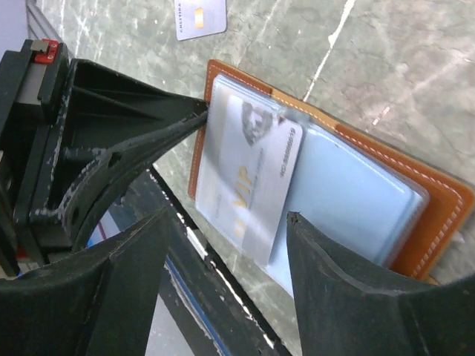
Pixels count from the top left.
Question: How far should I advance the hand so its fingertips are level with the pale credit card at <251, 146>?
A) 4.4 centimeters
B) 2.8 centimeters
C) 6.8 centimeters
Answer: A

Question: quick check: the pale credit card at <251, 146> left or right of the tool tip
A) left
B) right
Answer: B

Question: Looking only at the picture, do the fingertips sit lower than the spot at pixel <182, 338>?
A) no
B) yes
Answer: A

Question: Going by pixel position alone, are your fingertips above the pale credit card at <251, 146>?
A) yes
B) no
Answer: B

